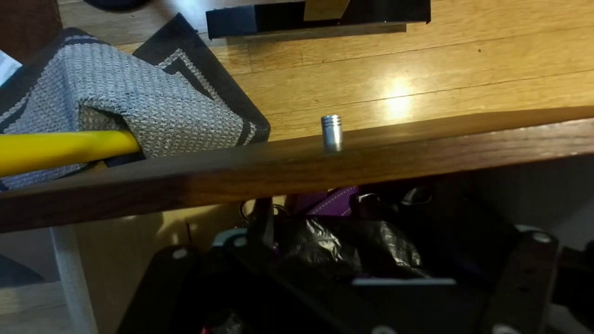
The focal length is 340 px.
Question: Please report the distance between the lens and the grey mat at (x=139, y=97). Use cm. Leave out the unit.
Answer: 87.1

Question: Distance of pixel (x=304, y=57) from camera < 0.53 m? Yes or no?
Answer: No

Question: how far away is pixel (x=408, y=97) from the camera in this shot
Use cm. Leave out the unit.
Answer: 110.3

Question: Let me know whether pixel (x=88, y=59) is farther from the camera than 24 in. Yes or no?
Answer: Yes

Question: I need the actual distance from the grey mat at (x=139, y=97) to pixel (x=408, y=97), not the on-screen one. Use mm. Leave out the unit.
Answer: 799

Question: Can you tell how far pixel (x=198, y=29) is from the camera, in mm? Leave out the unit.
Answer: 1057

